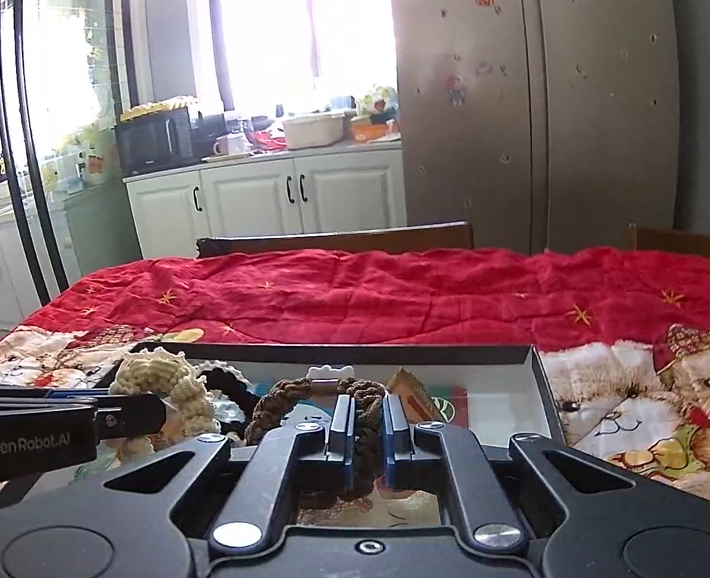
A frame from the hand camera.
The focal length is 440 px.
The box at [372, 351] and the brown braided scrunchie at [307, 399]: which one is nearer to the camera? Of the box at [372, 351] and the brown braided scrunchie at [307, 399], nearest the camera position is the brown braided scrunchie.
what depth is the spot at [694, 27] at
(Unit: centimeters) The depth of the spot at [694, 27] is 90.1 cm.
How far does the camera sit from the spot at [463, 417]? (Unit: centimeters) The camera is separated from the spot at [463, 417] by 28.0 cm.
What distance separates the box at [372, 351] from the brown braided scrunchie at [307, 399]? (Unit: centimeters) The direct distance between the box at [372, 351] and the brown braided scrunchie at [307, 399] works out to 16.2 cm.
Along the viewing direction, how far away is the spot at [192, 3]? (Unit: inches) The spot at [192, 3] has a depth from the camera of 73.2 in.
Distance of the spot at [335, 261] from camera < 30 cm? no
